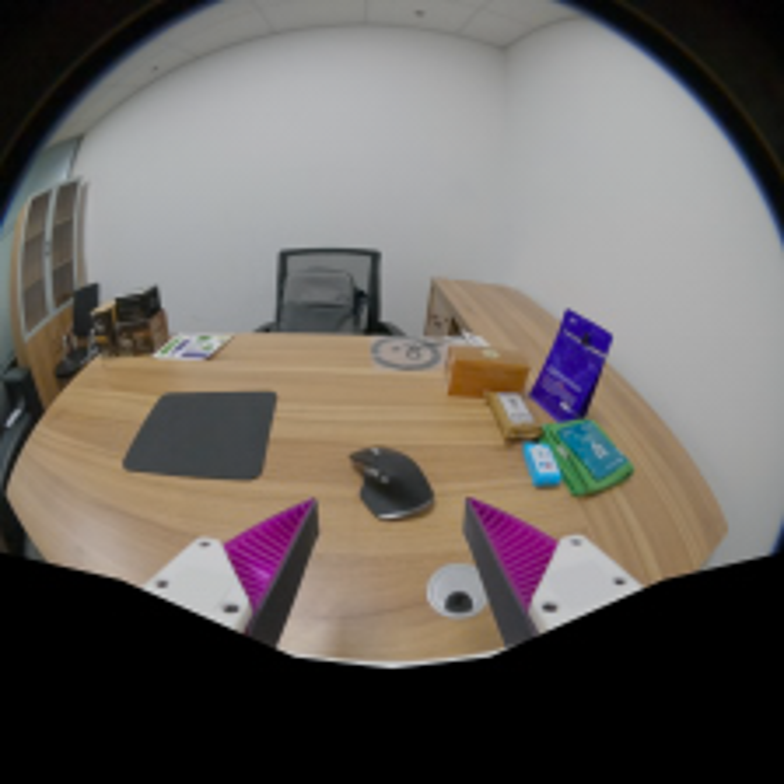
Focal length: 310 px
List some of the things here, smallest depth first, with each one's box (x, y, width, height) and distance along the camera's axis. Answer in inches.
black computer mouse: [350, 448, 84, 74], 14.0 in
green packet: [542, 420, 92, 77], 15.4 in
blue small box: [522, 444, 38, 42], 15.9 in
black mouse pad: [122, 392, 154, 88], 16.5 in
brown snack packet: [483, 392, 59, 49], 19.1 in
purple pouch: [532, 312, 80, 108], 20.4 in
orange-brown box: [444, 346, 84, 53], 21.4 in
paper booklet: [154, 332, 77, 28], 26.3 in
gray backpack: [276, 266, 92, 66], 42.3 in
black office chair: [256, 248, 146, 88], 46.5 in

